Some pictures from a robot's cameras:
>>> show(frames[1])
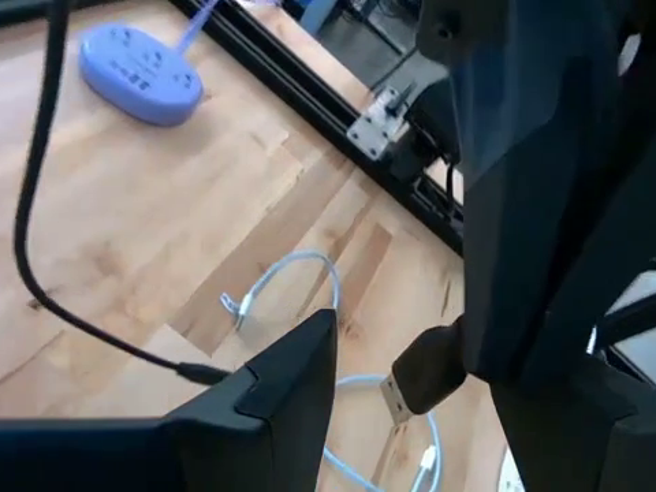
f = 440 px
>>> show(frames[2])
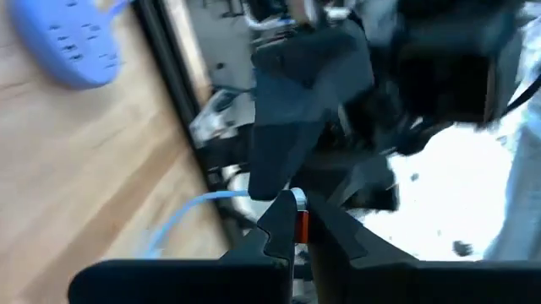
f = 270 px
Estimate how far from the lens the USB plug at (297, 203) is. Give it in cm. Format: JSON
{"value_cm": 9.2}
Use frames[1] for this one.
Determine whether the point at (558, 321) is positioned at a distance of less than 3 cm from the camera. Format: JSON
{"value": false}
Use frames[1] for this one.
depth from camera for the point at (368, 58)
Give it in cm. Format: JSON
{"value_cm": 258.6}
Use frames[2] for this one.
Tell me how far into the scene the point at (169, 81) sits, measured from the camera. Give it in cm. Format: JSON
{"value_cm": 46.5}
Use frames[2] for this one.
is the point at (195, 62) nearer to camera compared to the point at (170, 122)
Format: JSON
{"value": false}
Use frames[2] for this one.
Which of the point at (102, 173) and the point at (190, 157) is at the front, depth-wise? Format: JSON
{"value": "point at (102, 173)"}
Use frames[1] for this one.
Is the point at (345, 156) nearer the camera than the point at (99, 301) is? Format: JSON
{"value": false}
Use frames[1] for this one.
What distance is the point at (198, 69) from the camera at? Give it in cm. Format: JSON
{"value_cm": 51.6}
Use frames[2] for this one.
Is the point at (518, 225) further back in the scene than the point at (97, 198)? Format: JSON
{"value": true}
